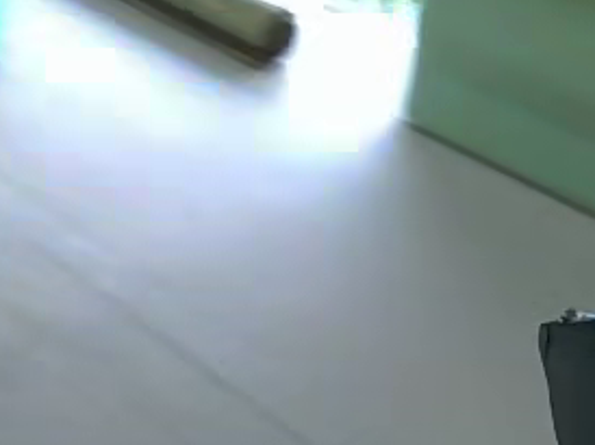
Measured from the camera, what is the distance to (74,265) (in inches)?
13.11

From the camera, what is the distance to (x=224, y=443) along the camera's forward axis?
27.3cm

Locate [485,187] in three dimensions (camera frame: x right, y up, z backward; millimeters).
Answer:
(95, 17, -454)

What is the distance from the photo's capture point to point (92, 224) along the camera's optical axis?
0.357m

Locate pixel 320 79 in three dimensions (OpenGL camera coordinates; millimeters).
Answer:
(12, 86, -526)

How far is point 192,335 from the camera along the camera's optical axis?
12.31 inches

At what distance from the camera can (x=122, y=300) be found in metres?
0.321

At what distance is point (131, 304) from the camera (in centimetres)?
32.0

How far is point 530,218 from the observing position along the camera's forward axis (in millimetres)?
437

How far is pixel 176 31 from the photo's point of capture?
1.788 feet

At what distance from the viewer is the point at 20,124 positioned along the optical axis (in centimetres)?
41.6
